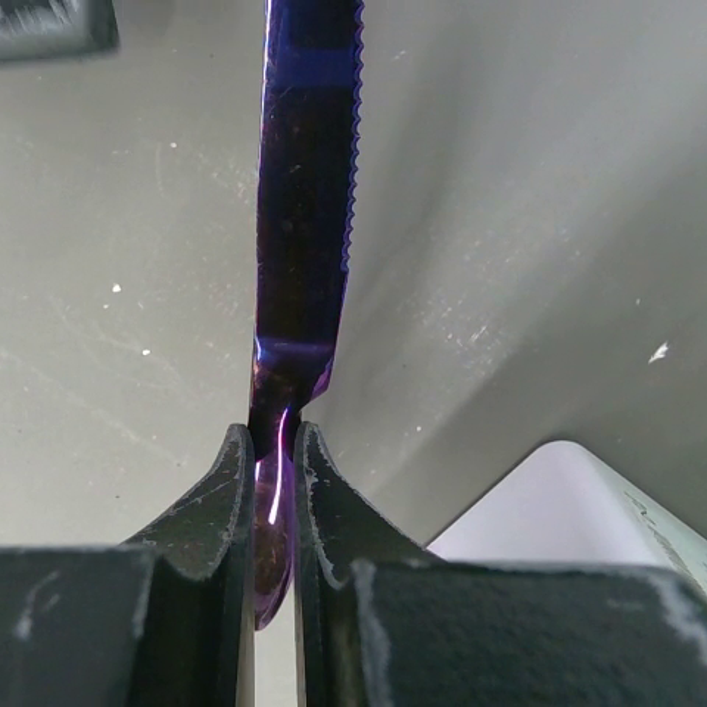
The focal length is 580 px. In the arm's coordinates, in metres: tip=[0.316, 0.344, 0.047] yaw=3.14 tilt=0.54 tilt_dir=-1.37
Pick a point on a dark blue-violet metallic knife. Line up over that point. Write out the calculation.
Dark blue-violet metallic knife: pixel (312, 36)
Going straight down, the gripper lands at: (292, 391)
Offset right in the image: about 0.008 m
Offset up in the image: about 0.089 m
Image right, in the arm's axes = (cos(yaw), sin(yaw)) = (cos(3.14), sin(3.14)) = (-1.000, 0.002)
Image up, in the arm's axes = (-sin(yaw), cos(yaw)) = (-0.002, -1.000)
Move = offset right * image right + offset up * image up = 0.008 * (-1.000, 0.002) + 0.089 * (-0.002, -1.000) = (-0.008, -0.089) m
Target = tip + move = (0.316, 0.344) + (-0.008, -0.089) = (0.308, 0.255) m
Distance to move = sqrt((-0.008)^2 + (-0.089)^2) = 0.089 m
Lined up already (within 0.02 m)? 0.089 >= 0.02, so no
